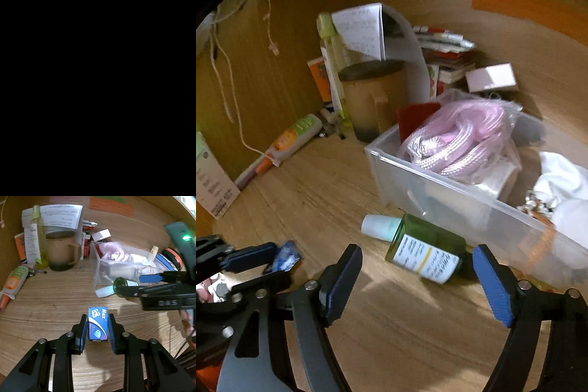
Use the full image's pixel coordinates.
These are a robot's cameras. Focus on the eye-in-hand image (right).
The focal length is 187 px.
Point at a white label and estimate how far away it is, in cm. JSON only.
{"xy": [428, 254], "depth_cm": 12.0}
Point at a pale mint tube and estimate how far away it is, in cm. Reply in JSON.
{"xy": [380, 225], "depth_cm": 16.9}
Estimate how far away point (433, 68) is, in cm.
20.5
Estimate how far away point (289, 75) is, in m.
0.219
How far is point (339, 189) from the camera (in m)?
0.215
